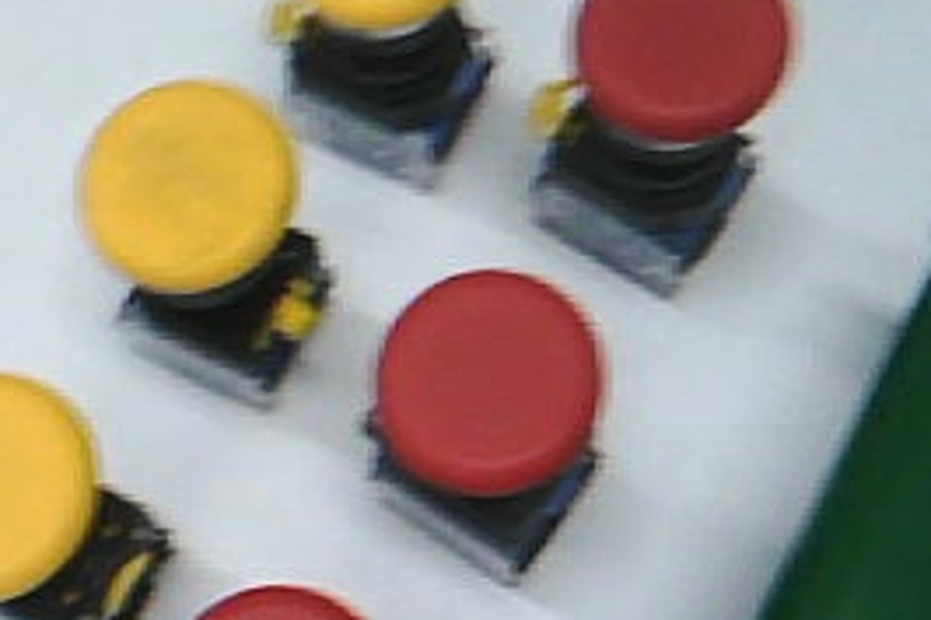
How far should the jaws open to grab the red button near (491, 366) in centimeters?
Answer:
3.6 cm
